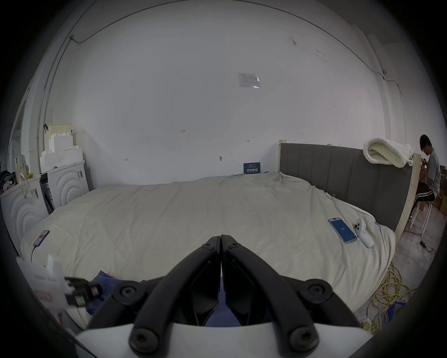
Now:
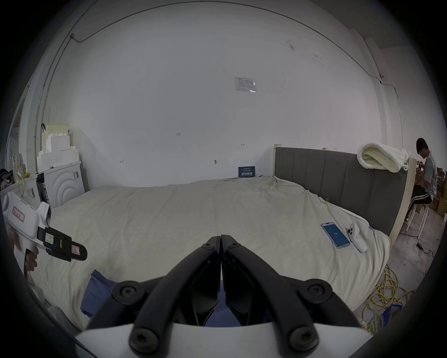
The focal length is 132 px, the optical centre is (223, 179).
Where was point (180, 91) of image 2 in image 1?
[183, 88]
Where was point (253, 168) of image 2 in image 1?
[258, 164]
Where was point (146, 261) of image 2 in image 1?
[153, 258]
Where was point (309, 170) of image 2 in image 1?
[315, 166]
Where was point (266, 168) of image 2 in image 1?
[271, 164]
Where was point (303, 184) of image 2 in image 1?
[308, 180]
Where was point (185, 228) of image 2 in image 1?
[192, 225]
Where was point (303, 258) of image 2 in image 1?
[311, 254]
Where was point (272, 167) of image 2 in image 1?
[277, 163]
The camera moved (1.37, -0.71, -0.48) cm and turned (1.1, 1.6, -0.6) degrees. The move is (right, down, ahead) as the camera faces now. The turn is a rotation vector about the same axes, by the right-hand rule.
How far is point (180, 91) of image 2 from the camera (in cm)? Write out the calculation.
In image 1: (183, 88)
Lens distortion: too large to triangulate
Depth: about 104.2 cm
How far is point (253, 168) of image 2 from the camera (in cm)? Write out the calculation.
In image 1: (258, 164)
Lens distortion: small
Without the rotation = (258, 164) rotated by (-1.1, -1.6, 0.6) degrees = (254, 167)
Parallax in x = 254 - 253 = 1 px, too small to triangulate
Depth: about 132.4 cm
